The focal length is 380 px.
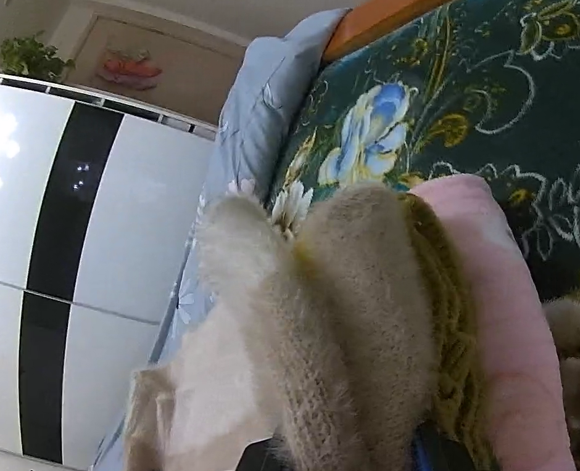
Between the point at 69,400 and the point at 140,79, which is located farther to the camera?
the point at 140,79

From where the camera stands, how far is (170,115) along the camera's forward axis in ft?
5.984

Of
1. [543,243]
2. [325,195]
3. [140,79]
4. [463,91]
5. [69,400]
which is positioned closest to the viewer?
[543,243]

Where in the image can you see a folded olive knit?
(451, 320)

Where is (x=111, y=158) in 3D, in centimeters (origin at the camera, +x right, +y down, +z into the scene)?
(-89.2, -41.2, 172.3)

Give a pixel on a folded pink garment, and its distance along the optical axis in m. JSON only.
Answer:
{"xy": [503, 320], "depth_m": 0.151}

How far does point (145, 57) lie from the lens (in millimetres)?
2921

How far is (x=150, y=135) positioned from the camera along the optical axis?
5.826 ft

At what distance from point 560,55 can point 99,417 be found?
2.321m

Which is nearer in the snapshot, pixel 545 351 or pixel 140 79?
pixel 545 351

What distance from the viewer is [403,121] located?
15.13 inches

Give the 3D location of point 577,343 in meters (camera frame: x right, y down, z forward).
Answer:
(0.149, 0.050, 0.150)

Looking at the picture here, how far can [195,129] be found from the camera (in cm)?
188.0

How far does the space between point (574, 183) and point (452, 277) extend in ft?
0.347

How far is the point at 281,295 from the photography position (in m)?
0.111

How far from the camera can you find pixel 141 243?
5.950ft

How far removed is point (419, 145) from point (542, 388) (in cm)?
26.3

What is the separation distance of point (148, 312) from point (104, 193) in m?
0.649

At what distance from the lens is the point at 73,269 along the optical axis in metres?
1.703
